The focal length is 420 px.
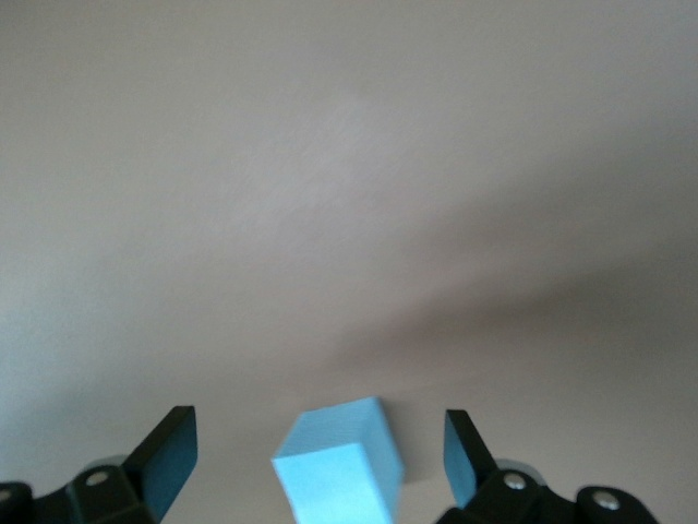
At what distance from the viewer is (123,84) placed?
0.951 feet

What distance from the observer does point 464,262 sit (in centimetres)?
26.8

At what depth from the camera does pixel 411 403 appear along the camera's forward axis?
293 mm

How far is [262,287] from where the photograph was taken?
297 mm

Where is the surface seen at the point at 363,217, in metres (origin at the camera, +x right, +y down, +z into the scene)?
(0.008, -0.030, 0.275)

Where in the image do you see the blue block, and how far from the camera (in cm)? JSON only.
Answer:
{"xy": [340, 464], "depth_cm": 23.7}

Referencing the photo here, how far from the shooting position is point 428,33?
24.8 centimetres

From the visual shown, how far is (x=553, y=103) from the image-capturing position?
0.792 ft

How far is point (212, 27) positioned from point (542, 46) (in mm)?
204

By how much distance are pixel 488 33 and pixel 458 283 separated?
5.85 inches

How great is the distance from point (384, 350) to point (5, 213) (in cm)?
31.3

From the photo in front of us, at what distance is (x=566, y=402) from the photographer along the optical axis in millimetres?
272

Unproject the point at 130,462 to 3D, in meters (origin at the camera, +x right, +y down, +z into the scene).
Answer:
(-0.060, 0.054, 0.114)

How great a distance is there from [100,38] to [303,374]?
10.74 inches

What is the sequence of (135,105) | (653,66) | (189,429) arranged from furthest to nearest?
(135,105)
(653,66)
(189,429)

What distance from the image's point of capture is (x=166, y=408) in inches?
13.08

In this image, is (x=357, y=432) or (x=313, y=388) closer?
(x=357, y=432)

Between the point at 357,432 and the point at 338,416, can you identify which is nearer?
the point at 357,432
